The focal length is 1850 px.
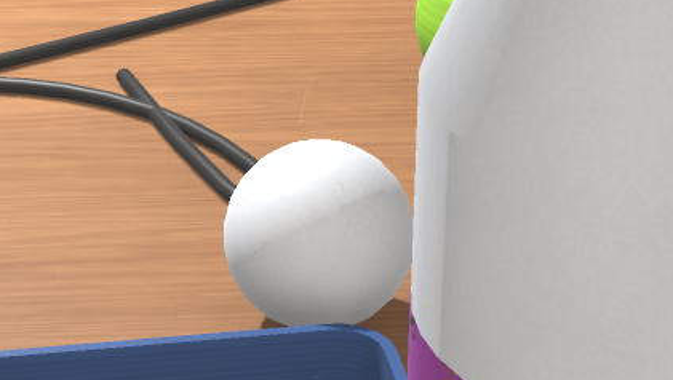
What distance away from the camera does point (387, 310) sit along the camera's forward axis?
57.3 centimetres

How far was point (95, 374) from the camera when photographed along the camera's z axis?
0.52m

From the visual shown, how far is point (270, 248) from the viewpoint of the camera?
0.53 meters

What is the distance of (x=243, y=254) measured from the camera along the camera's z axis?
21.16 inches

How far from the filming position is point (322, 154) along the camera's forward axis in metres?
0.54

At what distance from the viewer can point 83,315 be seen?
56.9cm

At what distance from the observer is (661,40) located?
0.23m

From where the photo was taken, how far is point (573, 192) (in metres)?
0.23

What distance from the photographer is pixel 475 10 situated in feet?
0.82
